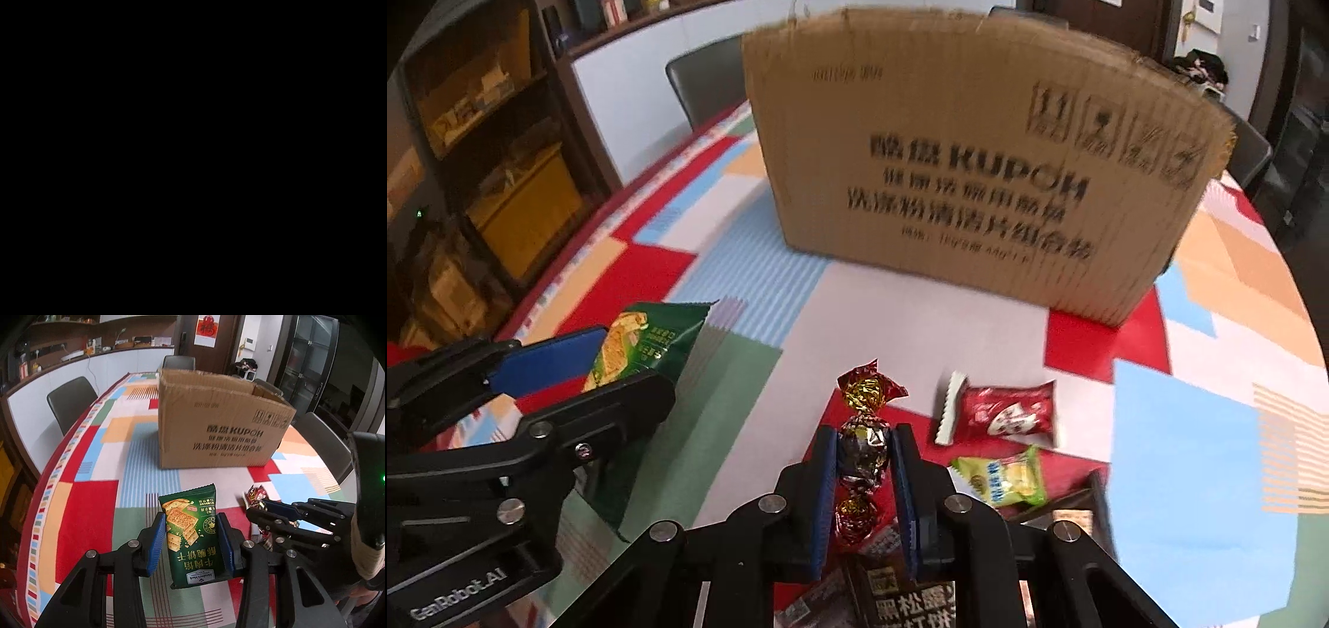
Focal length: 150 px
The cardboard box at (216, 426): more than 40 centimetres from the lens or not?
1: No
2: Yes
1
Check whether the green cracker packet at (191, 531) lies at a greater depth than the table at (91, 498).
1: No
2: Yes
1
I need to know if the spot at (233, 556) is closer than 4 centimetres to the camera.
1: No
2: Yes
1
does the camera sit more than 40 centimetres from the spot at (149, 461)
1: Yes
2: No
2
